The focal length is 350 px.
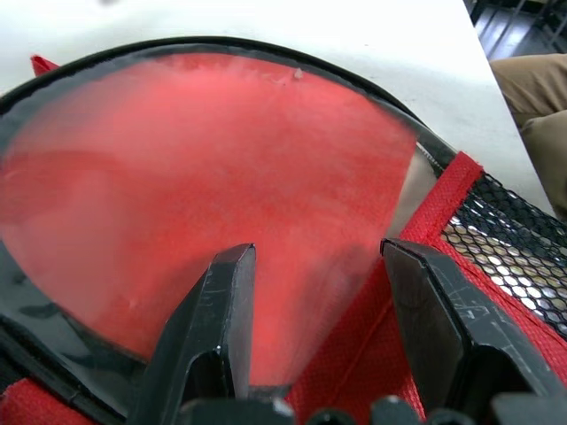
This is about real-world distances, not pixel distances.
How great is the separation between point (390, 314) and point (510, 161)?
0.15 metres

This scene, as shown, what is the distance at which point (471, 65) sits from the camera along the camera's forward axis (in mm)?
269

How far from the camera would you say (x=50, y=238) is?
10.6 cm

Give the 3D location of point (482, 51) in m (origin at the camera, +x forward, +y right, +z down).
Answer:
(0.291, 0.165, -0.138)

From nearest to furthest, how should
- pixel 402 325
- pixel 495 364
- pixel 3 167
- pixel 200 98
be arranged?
pixel 495 364, pixel 402 325, pixel 3 167, pixel 200 98

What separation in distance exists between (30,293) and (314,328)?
0.08m

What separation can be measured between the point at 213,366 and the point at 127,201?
0.266ft

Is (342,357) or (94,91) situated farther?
(94,91)

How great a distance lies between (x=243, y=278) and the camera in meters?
0.08

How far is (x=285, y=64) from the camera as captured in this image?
19.3 cm

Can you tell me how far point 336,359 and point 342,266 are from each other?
31 mm

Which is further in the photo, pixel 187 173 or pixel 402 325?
pixel 187 173

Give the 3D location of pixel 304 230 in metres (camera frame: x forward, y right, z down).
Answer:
(0.126, 0.007, 0.005)

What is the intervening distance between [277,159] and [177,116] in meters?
0.05

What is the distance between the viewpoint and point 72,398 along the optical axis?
0.08m

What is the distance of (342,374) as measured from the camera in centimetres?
9.2

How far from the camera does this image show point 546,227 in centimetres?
13.1

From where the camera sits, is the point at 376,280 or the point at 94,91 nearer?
the point at 376,280

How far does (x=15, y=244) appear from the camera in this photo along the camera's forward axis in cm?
10.1

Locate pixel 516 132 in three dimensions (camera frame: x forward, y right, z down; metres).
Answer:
(0.217, 0.144, -0.052)

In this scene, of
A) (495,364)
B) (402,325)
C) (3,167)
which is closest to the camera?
(495,364)

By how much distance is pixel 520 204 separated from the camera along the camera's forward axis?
0.443 feet

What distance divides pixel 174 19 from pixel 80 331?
0.669ft
